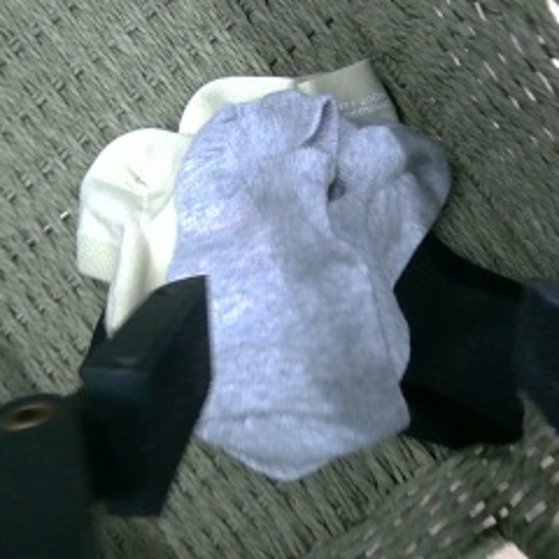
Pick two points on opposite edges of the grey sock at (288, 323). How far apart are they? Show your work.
Real size ≈ 13.3 cm
Opposite edges: (283, 478), (296, 94)
Size in pixels = √((296 − 283)² + (478 − 94)²) = 384 px
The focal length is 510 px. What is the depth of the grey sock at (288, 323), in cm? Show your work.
Distance from the camera = focal length × real size / size in pixels = 510 × 13.3 / 384 = 17.7 cm
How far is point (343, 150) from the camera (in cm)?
17.7
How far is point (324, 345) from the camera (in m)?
0.168
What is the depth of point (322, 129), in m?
0.173
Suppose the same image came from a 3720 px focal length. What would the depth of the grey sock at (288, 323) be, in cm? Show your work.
Distance from the camera = focal length × real size / size in pixels = 3720 × 13.3 / 384 = 128.8 cm
